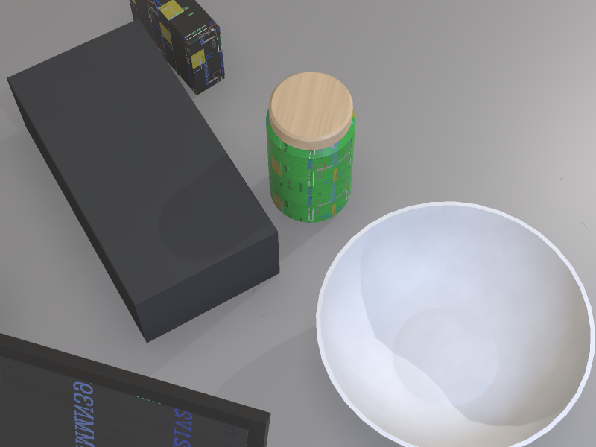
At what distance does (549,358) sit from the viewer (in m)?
0.784

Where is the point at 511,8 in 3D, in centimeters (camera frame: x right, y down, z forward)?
(18.3, -18.5, 96.1)

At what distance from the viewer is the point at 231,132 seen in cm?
90.3

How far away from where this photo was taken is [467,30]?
37.41 inches

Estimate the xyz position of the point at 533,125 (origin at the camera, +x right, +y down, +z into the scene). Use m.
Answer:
(0.191, -0.079, 0.904)

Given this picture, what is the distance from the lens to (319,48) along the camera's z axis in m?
0.942

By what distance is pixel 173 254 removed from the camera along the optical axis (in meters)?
0.774

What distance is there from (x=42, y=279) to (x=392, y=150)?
0.291 m

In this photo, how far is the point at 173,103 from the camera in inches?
32.82

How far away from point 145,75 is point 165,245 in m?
0.146

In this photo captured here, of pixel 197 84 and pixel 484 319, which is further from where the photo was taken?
pixel 197 84

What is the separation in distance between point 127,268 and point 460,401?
0.823 ft

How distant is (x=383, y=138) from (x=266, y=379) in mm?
224

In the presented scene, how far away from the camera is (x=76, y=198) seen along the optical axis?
31.33 inches

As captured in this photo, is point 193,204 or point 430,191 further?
point 430,191

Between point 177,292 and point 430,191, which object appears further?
point 430,191

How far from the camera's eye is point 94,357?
0.811 meters

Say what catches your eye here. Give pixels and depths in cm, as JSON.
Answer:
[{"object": "jar", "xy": [310, 146], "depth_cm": 76.5}, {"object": "bowl", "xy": [455, 328], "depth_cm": 81.6}]
